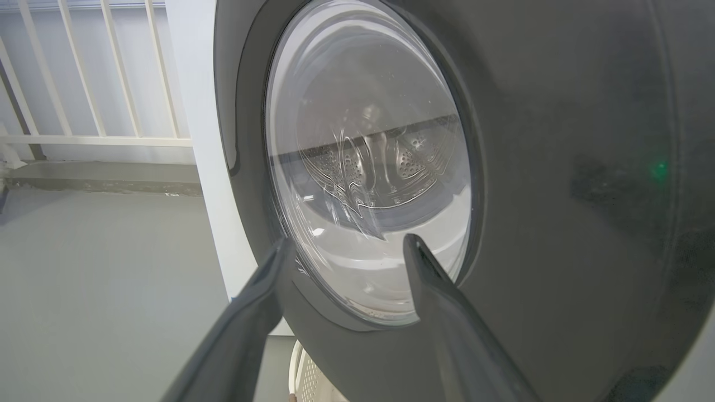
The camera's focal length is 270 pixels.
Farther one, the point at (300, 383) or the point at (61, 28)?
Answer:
point at (61, 28)
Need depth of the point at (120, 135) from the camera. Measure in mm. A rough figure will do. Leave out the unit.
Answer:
1215
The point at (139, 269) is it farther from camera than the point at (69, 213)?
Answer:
No
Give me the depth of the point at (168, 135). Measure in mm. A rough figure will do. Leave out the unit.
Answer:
1240
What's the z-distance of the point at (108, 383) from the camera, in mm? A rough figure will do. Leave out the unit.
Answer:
500
